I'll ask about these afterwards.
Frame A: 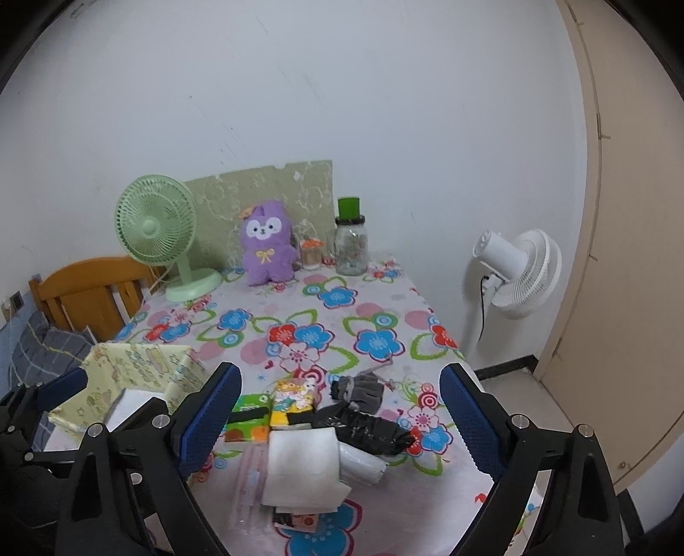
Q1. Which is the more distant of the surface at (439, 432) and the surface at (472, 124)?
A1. the surface at (472, 124)

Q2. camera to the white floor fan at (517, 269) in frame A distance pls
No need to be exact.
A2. 64 cm

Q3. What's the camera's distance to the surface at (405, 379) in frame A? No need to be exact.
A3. 35 cm

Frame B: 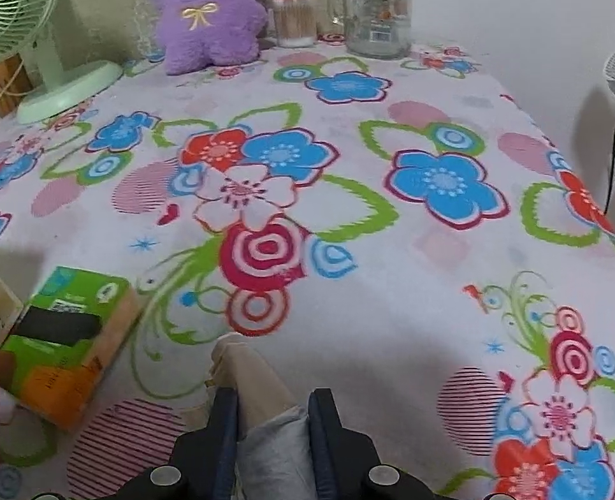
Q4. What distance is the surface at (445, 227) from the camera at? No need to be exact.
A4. 22 cm

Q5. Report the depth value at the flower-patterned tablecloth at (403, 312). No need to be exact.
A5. 18 cm

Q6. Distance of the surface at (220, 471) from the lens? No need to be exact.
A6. 8 cm

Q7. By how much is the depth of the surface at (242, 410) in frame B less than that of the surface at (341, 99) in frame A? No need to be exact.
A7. 46 cm

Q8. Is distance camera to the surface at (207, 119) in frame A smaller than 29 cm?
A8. no

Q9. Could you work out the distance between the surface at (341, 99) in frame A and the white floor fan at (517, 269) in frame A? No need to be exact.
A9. 69 cm

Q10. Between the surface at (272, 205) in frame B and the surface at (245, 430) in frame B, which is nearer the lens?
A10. the surface at (245, 430) in frame B

